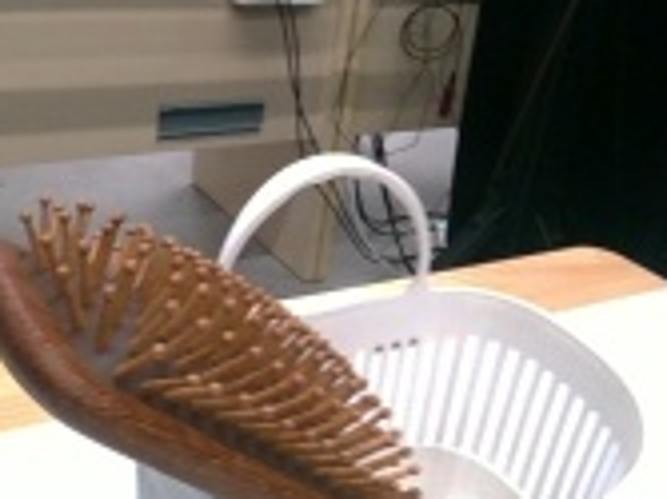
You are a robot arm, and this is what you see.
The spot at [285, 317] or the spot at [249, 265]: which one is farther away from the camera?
From the camera's viewpoint, the farther of the spot at [285, 317] and the spot at [249, 265] is the spot at [249, 265].
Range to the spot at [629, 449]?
The spot at [629, 449] appears at a camera distance of 10.9 inches.
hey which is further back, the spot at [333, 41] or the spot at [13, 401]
In terms of distance to the camera, between the spot at [333, 41] and the spot at [13, 401] the larger belongs to the spot at [333, 41].
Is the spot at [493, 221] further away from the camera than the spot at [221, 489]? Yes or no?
Yes
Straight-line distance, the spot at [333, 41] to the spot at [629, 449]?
The distance from the spot at [333, 41] to the spot at [629, 449] is 55.5 inches.
